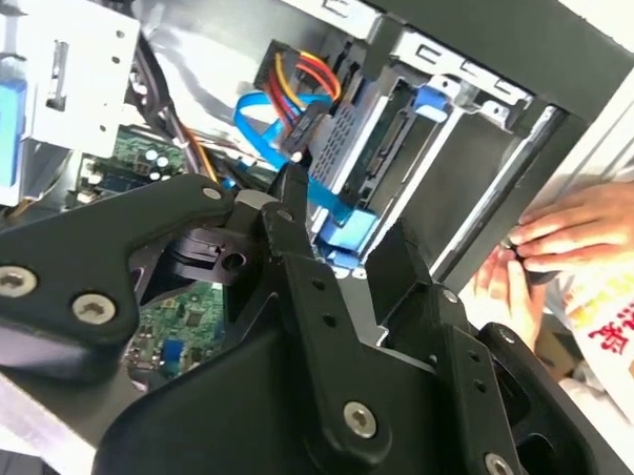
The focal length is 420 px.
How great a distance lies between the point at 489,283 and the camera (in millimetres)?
490

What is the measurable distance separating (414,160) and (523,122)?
5.7cm

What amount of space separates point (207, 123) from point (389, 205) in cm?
18.5

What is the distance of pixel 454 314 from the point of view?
0.12 meters

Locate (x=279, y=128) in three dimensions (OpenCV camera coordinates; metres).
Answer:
(-0.026, -0.075, 0.290)

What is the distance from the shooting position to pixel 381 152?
225 millimetres

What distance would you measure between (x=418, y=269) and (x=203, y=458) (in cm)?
9.8

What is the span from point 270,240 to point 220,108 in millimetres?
272

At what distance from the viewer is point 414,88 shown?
210 mm

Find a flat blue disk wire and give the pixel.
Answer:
(344, 232)

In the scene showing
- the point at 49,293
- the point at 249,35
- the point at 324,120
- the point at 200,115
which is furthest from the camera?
the point at 200,115

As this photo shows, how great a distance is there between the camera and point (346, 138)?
24.3 centimetres

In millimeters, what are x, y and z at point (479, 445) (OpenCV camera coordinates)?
(27, 35, 69)

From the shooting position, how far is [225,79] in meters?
0.33

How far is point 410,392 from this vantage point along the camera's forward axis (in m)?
0.08

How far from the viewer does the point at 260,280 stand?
0.336ft

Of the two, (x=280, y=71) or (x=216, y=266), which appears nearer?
(x=216, y=266)

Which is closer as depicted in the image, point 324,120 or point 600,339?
point 324,120
